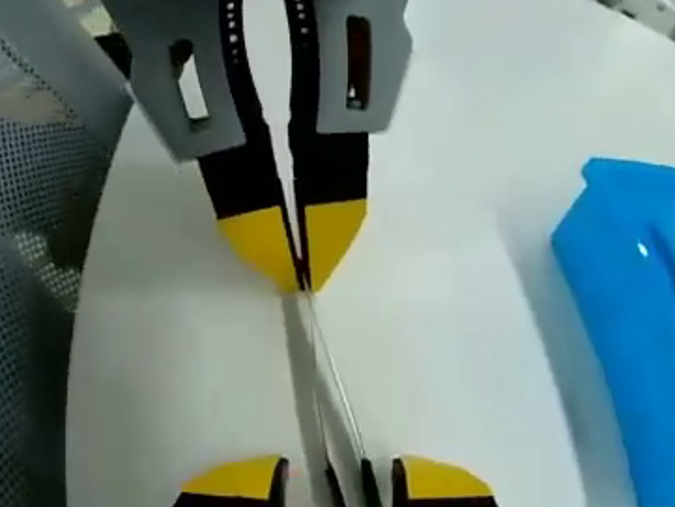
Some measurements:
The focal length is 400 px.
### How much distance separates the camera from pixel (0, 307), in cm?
13.0 centimetres.

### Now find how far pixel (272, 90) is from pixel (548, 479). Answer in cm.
25.7 centimetres

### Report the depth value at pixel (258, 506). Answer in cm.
Depth: 7.2 centimetres.

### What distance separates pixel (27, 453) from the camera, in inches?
That's 4.6 inches.

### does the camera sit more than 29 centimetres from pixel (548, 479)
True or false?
false

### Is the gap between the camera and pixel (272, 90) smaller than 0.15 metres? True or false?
false

